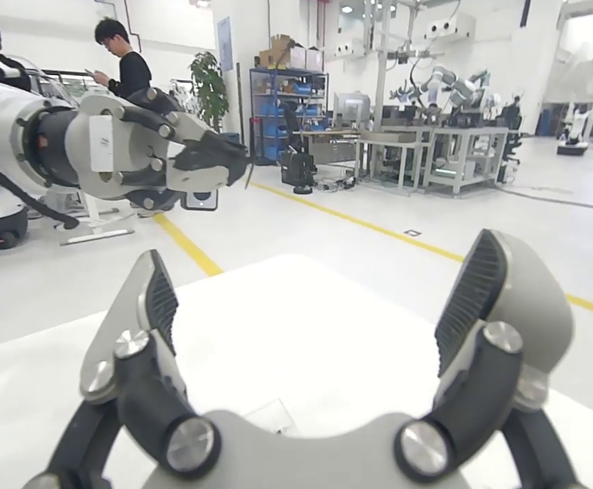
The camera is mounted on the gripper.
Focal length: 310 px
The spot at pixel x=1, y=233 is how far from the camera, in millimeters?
2240 mm.
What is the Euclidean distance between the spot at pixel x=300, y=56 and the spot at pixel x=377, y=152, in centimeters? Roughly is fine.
197 cm.
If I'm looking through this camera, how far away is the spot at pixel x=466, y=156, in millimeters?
3606 mm.
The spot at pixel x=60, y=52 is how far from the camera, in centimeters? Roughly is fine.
530 cm.
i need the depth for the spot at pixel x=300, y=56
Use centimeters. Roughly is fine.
460 cm.
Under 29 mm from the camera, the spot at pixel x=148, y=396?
Nope.
